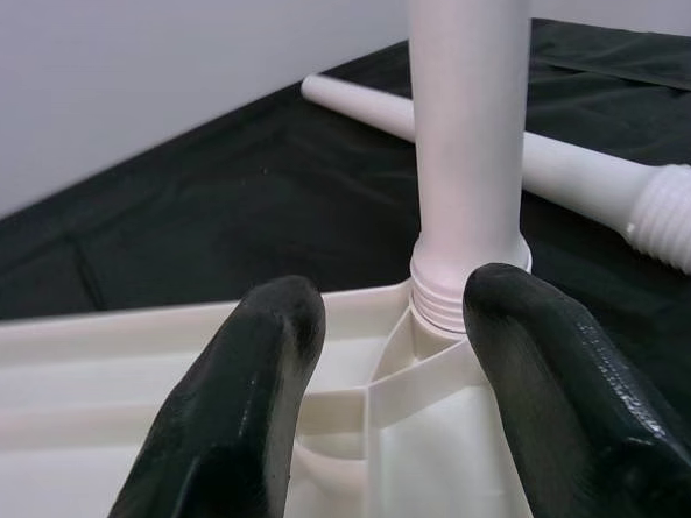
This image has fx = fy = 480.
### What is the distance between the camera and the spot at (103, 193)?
15.3 in

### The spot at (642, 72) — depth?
16.0 in

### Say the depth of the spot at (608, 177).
9.6 in

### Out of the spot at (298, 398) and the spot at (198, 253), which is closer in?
the spot at (298, 398)

